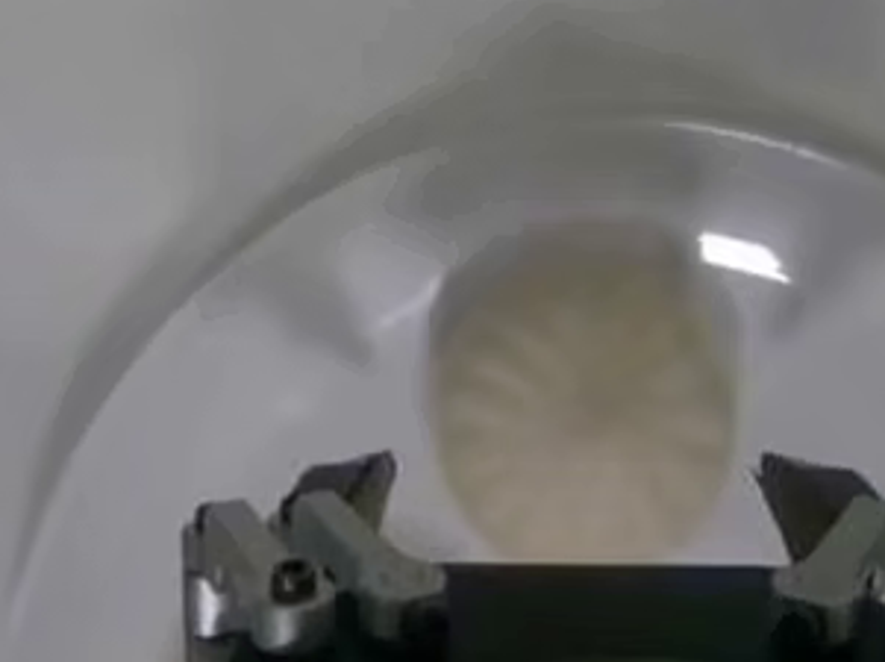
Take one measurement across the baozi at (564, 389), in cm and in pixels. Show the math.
True size ≈ 8.5 cm
Endpoints: (427, 389), (736, 389)
Apparent size = 736 - 427 = 309 px
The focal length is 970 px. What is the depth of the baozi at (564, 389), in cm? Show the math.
Depth = focal length * true size / apparent size = 970 * 8.5 / 309 = 26.7 cm
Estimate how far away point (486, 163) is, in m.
0.26
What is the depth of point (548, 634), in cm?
14.7
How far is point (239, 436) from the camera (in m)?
0.25
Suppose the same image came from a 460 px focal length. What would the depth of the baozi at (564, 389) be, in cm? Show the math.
Depth = focal length * true size / apparent size = 460 * 8.5 / 309 = 12.7 cm
